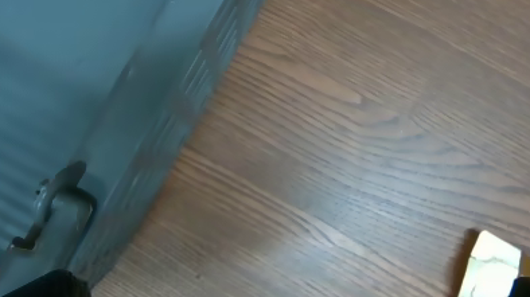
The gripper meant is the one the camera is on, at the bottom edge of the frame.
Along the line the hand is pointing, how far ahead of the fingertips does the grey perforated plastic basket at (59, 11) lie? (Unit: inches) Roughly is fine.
I'd say 13 inches.
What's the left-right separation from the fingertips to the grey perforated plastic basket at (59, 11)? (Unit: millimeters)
That's 212 millimeters to the left.
